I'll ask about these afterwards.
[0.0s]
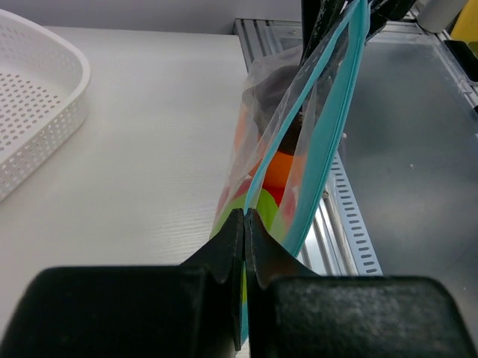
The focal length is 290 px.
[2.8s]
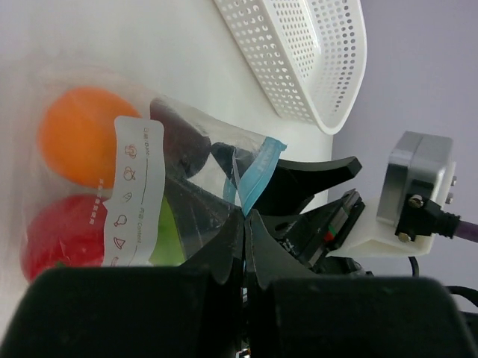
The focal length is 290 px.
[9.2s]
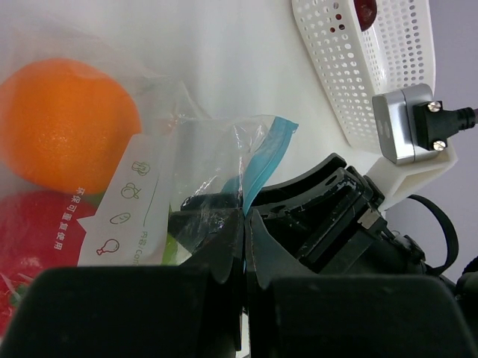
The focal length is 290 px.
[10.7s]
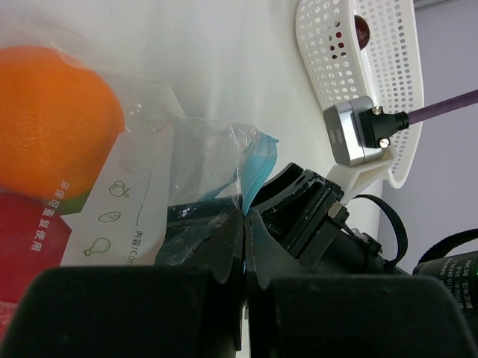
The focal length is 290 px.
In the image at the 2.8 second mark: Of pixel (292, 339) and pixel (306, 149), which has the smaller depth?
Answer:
Pixel (292, 339)
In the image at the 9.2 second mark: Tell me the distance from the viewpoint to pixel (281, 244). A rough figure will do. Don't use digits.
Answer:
Six inches
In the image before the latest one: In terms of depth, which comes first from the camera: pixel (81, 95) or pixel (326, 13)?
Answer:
Pixel (81, 95)
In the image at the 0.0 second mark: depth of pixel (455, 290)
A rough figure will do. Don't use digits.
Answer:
Seventeen inches
